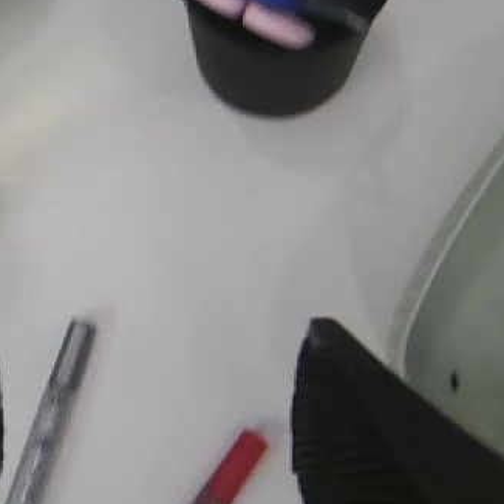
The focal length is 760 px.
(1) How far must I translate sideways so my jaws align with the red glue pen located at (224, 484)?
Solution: Right 3.8cm
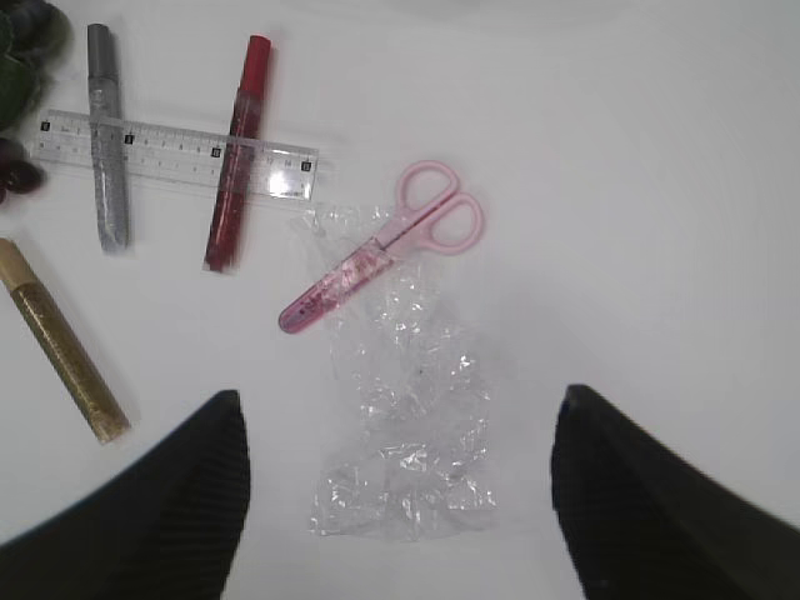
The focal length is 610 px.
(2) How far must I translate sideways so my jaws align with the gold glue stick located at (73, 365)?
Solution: Left 16.9cm
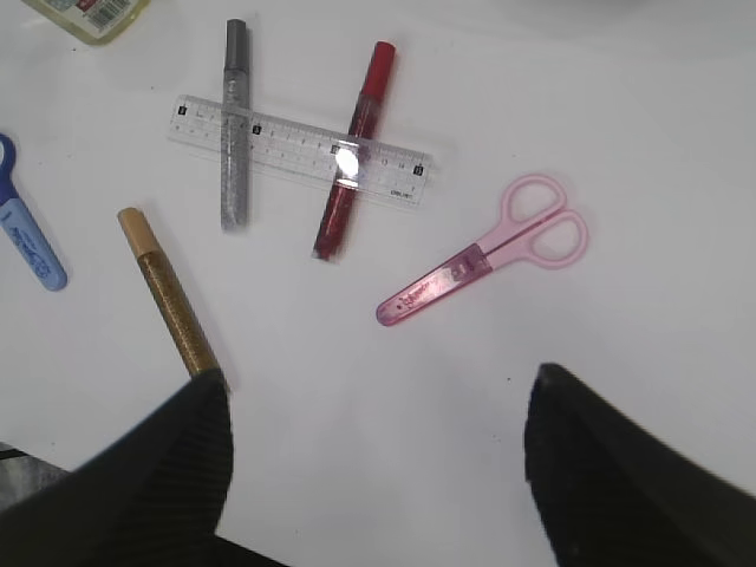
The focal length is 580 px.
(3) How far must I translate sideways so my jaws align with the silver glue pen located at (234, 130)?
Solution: Left 7.8cm
